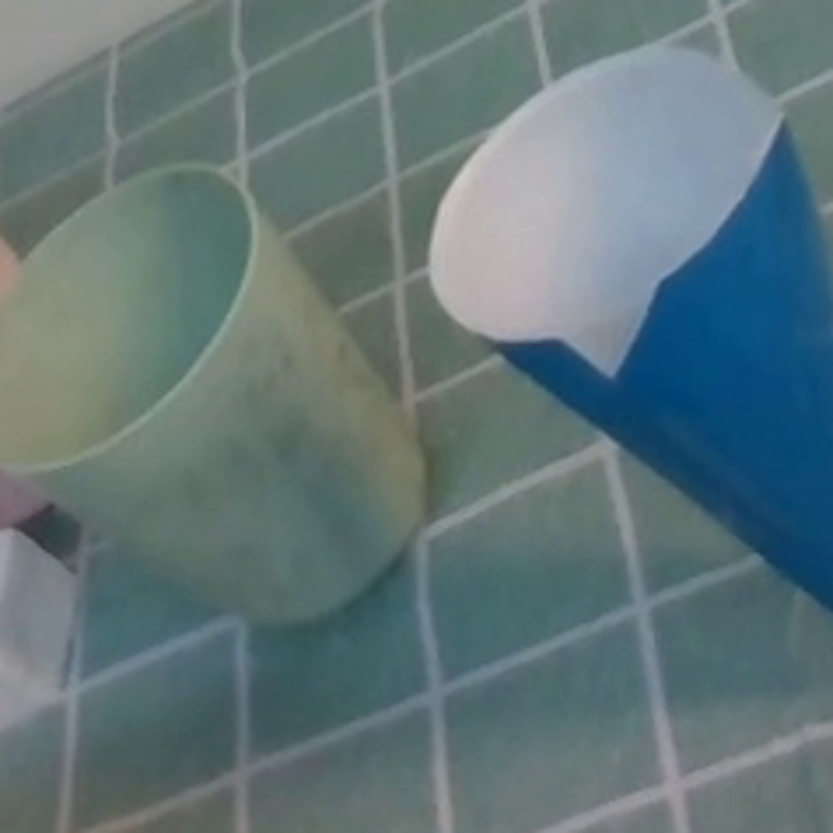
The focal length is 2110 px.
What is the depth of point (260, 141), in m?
0.617
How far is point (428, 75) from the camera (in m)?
0.595
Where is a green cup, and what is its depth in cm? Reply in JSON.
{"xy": [204, 383], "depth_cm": 42.0}
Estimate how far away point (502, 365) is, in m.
0.500
